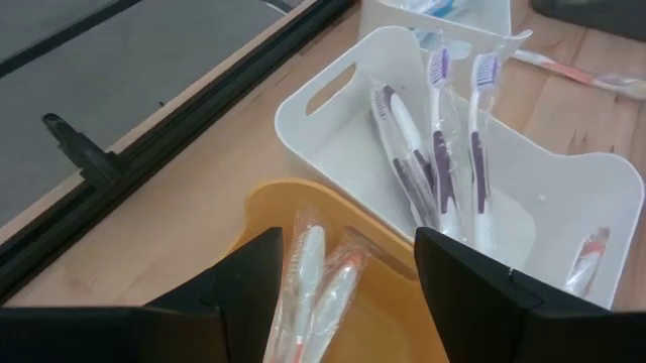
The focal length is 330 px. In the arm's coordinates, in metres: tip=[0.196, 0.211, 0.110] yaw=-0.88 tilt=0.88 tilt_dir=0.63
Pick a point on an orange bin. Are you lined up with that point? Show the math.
Orange bin: at (387, 333)
Spot straight below the gripper: (337, 288)
Offset right in the picture ≈ 0.037 m
Offset up in the picture ≈ -0.015 m
Picture right, in the arm's axes = (cos(yaw), sin(yaw)) = (cos(-0.88), sin(-0.88)) = (0.637, -0.771)
Picture up, in the arm's axes = (-sin(yaw), cos(yaw)) = (0.771, 0.637)
Move = offset right × picture right + offset up × picture up = 0.037 × (0.637, -0.771) + (-0.015) × (0.771, 0.637) = (0.012, -0.038) m
Target = tip + move = (0.196, 0.211) + (0.012, -0.038) = (0.208, 0.173) m
Distance to move = √(0.012² + (-0.038)²) = 0.040 m
Lined up (within 0.02 m)? 0.040 ≥ 0.02, so no
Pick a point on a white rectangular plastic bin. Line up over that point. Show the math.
White rectangular plastic bin: at (563, 196)
Spot straight below the gripper: (337, 288)
Offset right in the picture ≈ 0.168 m
Offset up in the picture ≈ 0.071 m
Picture right, in the arm's axes = (cos(yaw), sin(yaw)) = (cos(-0.88), sin(-0.88)) = (0.637, -0.771)
Picture up, in the arm's axes = (-sin(yaw), cos(yaw)) = (0.771, 0.637)
Move = offset right × picture right + offset up × picture up = 0.168 × (0.637, -0.771) + 0.071 × (0.771, 0.637) = (0.162, -0.084) m
Target = tip + move = (0.196, 0.211) + (0.162, -0.084) = (0.358, 0.127) m
Distance to move = √(0.162² + (-0.084)²) = 0.182 m
Lined up before the move (within 0.02 m)? 0.182 ≥ 0.02, so no
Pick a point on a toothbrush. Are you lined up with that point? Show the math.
Toothbrush: at (438, 61)
Spot straight below the gripper: (337, 288)
Offset right in the picture ≈ 0.077 m
Offset up in the picture ≈ 0.159 m
Picture right, in the arm's axes = (cos(yaw), sin(yaw)) = (cos(-0.88), sin(-0.88)) = (0.637, -0.771)
Picture up, in the arm's axes = (-sin(yaw), cos(yaw)) = (0.771, 0.637)
Move = offset right × picture right + offset up × picture up = 0.077 × (0.637, -0.771) + 0.159 × (0.771, 0.637) = (0.172, 0.042) m
Target = tip + move = (0.196, 0.211) + (0.172, 0.042) = (0.368, 0.253) m
Distance to move = √(0.172² + 0.042²) = 0.177 m
Lined up (within 0.02 m)? 0.177 ≥ 0.02, so no
